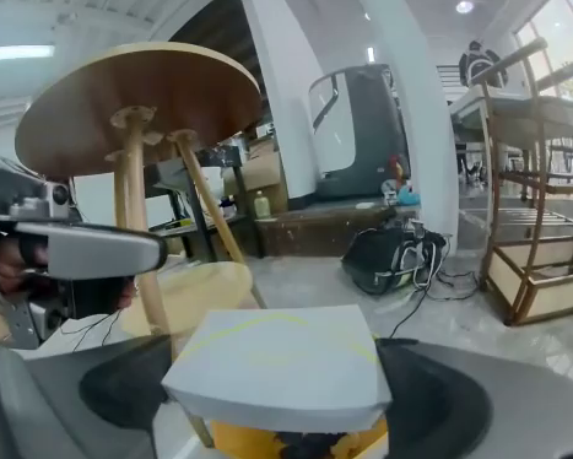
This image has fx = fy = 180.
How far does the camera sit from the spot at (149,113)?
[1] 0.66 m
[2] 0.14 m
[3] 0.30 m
3
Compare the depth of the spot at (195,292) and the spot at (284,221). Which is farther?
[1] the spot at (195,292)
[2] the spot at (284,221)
2
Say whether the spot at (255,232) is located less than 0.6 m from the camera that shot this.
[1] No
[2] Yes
1
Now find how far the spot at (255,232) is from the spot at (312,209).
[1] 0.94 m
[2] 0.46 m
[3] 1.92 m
2
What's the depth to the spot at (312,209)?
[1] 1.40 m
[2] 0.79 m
1
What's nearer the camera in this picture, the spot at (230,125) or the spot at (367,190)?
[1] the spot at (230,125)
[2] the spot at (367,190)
1
